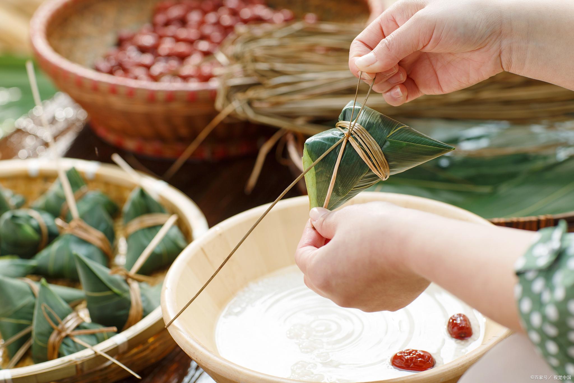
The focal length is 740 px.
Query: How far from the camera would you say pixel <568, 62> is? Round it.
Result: 52 cm
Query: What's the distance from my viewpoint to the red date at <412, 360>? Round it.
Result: 47 cm
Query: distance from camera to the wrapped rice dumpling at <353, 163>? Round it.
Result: 46 cm
